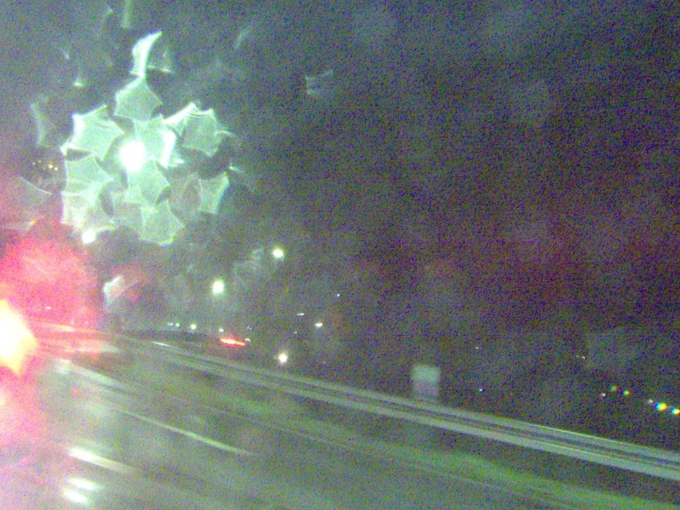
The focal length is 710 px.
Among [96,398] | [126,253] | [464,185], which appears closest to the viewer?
[96,398]

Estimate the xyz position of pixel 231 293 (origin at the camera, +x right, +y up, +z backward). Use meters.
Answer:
(-4.02, -1.37, -26.03)

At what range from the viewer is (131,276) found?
2792 centimetres

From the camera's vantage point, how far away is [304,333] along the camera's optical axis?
1986 centimetres

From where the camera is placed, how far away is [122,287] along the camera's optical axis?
32369mm

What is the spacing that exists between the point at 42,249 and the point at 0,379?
77.5 ft

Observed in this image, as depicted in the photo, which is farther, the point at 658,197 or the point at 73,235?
the point at 73,235

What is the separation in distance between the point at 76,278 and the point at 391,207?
14.1m

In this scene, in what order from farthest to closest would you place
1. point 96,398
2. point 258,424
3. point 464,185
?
point 464,185 > point 258,424 > point 96,398

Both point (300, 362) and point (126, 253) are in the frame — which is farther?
point (126, 253)

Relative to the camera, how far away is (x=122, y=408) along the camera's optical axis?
948 cm

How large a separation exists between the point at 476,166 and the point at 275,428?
444 inches

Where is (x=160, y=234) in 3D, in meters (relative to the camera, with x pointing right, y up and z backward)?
(-10.77, 1.23, -41.92)

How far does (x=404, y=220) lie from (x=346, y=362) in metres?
4.16

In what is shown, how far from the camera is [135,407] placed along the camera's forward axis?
32.2ft

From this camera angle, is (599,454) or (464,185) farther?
(464,185)

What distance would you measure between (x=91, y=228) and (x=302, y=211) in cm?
804

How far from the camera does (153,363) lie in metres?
15.4

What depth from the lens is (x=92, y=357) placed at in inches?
647

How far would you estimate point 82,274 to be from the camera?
2716cm

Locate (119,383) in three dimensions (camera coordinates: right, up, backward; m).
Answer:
(-4.36, -2.44, -13.55)

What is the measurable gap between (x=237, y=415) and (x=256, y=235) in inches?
672

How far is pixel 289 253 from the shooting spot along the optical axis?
93.7 feet
